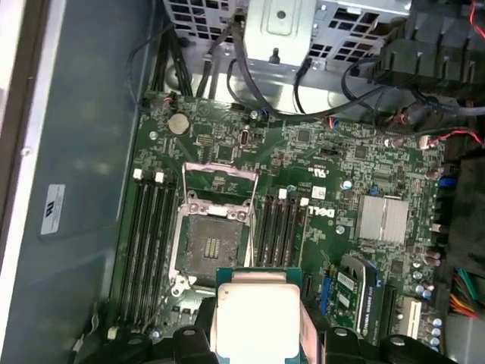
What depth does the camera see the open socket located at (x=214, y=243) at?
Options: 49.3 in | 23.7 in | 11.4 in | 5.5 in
11.4 in
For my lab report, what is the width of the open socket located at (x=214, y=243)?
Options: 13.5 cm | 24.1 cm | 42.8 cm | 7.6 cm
7.6 cm
